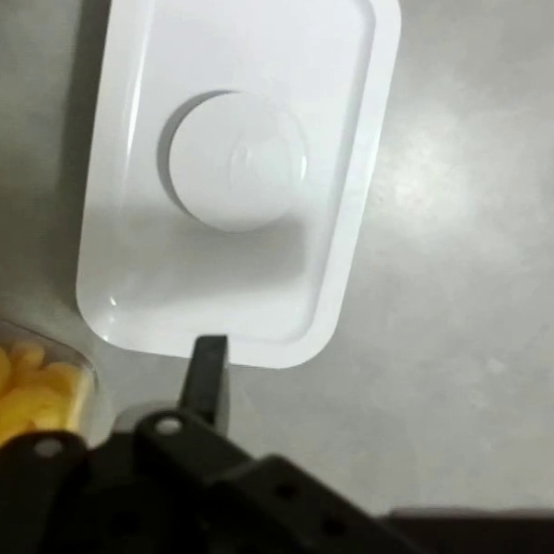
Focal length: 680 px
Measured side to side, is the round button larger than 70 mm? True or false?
False

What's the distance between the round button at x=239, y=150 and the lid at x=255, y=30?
Around 44 mm

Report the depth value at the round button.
Around 251 mm

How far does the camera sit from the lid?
Around 248 mm

